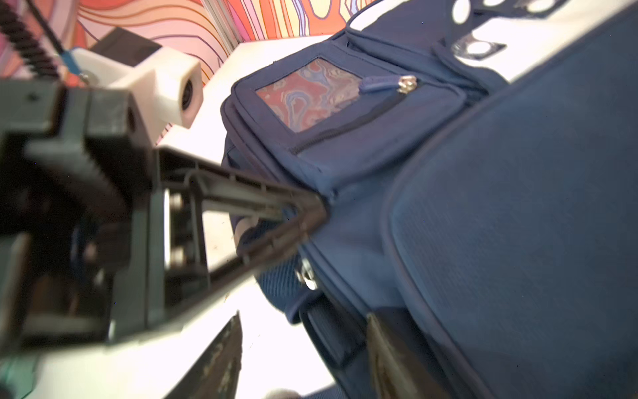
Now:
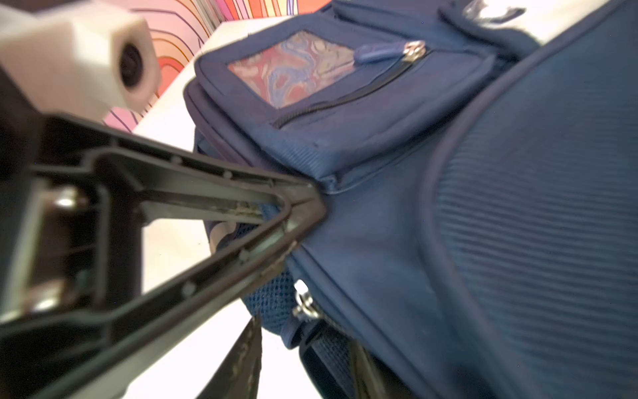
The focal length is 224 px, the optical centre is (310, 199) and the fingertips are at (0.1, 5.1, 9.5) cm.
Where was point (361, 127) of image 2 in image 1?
[354, 156]
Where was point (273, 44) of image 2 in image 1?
[294, 71]
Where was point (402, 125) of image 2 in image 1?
[382, 155]
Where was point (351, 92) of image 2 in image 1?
[353, 121]
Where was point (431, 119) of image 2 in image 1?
[406, 149]
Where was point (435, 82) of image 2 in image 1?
[416, 116]
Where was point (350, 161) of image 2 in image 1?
[344, 182]
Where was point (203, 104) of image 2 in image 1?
[238, 125]
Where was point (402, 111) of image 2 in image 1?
[384, 144]
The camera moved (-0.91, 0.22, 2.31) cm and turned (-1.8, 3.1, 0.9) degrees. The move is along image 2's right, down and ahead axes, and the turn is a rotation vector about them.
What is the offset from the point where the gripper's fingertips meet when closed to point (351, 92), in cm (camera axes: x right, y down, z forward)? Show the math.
Same point in image 1: (353, 121)
Lens distortion: small
Without the rotation = (353, 121) rotated by (1.8, -3.1, -0.9) degrees = (340, 113)
Disparity in y = 113 - 92 = 21 px
Pixels from centre = 113 - 199 = -86 px
Depth = (focal length × move down - pixels from centre × move ahead) / disparity = (224 × 0.22 - (-86) × 2.31) / 21 = (49.28 - (-198.66)) / 21 = 247.94 / 21 = 11.8 cm
Right of the camera ≈ 2.1 cm
Down from the camera ≈ -5.2 cm
From the fingertips = (right, down, depth) - fingertips = (2.1, -5.2, 11.8) - (0.1, 5.1, 9.5) = (2.0, -10.3, 2.3) cm
Is that point where the fingertips would close? no
